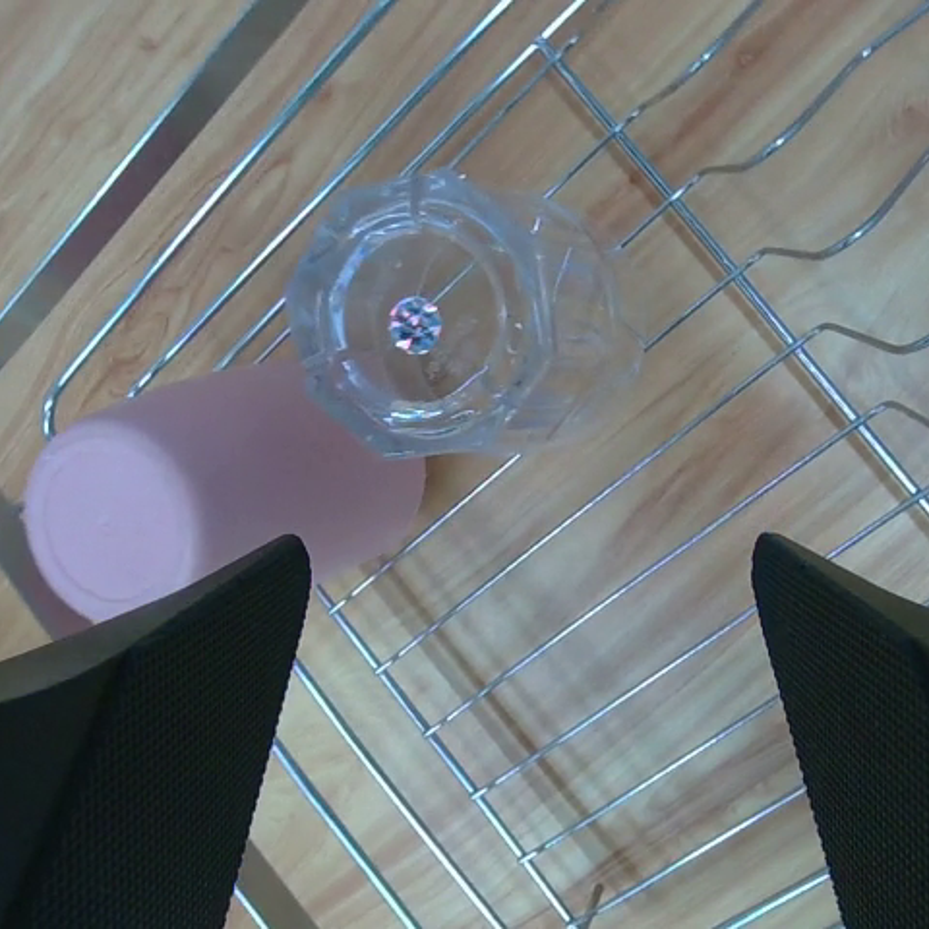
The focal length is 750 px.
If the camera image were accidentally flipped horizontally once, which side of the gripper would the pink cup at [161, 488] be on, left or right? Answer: Right.
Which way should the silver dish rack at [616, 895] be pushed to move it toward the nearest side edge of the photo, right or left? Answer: Right.
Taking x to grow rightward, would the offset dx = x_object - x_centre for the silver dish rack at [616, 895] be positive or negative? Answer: Positive.
